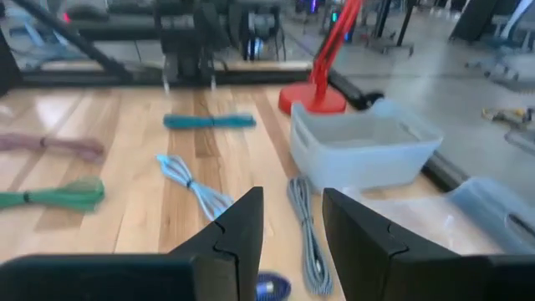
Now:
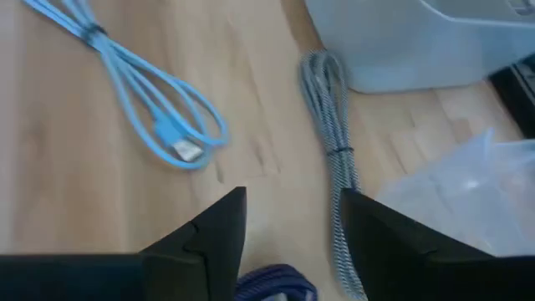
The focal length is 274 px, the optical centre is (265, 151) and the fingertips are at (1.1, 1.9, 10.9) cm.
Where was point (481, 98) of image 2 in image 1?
[420, 187]
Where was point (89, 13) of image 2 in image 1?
[189, 173]
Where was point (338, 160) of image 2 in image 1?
[305, 225]
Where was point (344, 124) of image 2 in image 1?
[308, 208]
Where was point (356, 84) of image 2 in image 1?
[318, 190]
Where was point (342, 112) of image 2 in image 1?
[307, 203]
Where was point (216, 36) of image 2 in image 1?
[244, 177]
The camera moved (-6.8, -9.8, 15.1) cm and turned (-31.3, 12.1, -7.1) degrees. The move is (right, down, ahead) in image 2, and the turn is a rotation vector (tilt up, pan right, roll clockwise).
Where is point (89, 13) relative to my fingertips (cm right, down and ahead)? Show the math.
Same point in image 1: (189, 173)
Lens distortion: small, but the shift is too small to rely on once the turn is undone
Depth by eye ≈ 16.7 cm
Right of the camera ≈ -10.9 cm
Down from the camera ≈ -8.5 cm
From the fingertips = (right, down, depth) − fingertips = (-10.9, -8.5, 16.7) − (1.1, 1.9, 10.9) = (-12.0, -10.4, 5.8) cm
If I closed now, would that point be between the fingertips? no
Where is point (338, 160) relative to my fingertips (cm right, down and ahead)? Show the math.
Same point in image 1: (305, 225)
Lens distortion: small
With the camera's turn undone = (305, 225) rotated by (31.3, -12.1, 7.1) degrees = (246, 72)
Shift in x = 246 − 338 = -92 px
Pixels from centre = 246 − 265 = -19 px
Depth = (focal length × move right − pixels from centre × move ahead) / shift = (274 × (-6.8) − (-19) × 15.1) / (-92) = (-1863.2 − (-286.9)) / (-92) = -1576.3 / (-92) = 17.1 cm
Right of the camera = (x − centre x) × depth / focal length = (338 − 265) × 17.1 / 274 = 4.6 cm
Down from the camera = (y − centre y) × depth / focal length = (160 − 151) × 17.1 / 274 = 0.6 cm
From the fingertips = (right, down, depth) − fingertips = (4.6, 0.6, 17.1) − (1.1, 1.9, 10.9) = (3.5, -1.3, 6.2) cm
If I closed now, would that point be between the fingertips? no
